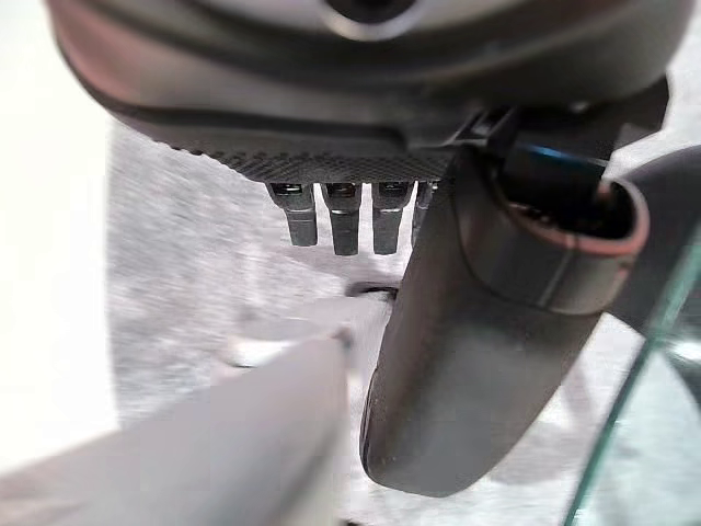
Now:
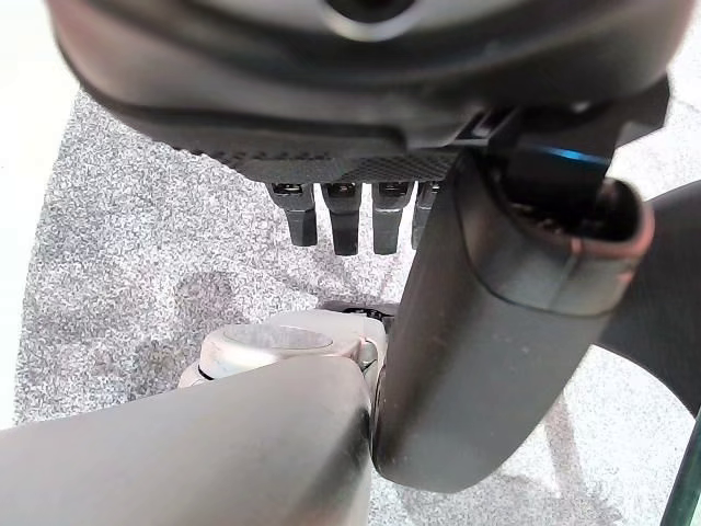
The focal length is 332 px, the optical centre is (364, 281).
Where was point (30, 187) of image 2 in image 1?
[87, 217]
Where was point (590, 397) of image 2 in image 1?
[608, 351]
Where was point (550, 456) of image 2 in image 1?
[568, 407]
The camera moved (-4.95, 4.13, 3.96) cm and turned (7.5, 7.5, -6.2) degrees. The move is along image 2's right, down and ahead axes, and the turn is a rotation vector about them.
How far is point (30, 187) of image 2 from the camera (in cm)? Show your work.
In image 1: (87, 217)
Lens distortion: small
With the camera's turn undone = (87, 217) rotated by (-7.5, -7.5, 6.2) degrees = (20, 221)
Disparity in y = 221 - 187 = 34 px
Pixels from centre = 221 - 281 = -60 px
Depth = (focal length * move down - pixels from centre * move ahead) / disparity = (332 * 4.13 - (-60) * 3.96) / 34 = (1371.16 - (-237.6)) / 34 = 1608.76 / 34 = 47.3 cm
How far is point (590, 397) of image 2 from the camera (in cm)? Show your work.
In image 1: (608, 351)
Lens distortion: small
With the camera's turn undone = (608, 351) rotated by (-7.5, -7.5, 6.2) degrees = (544, 413)
Disparity in x = 544 - 590 = -46 px
Pixels from centre = 544 - 364 = 180 px
Depth = (focal length * move right - pixels from centre * move ahead) / disparity = (332 * (-4.95) - 180 * 3.96) / (-46) = (-1643.4 - 712.8) / (-46) = -2356.2 / (-46) = 51.2 cm
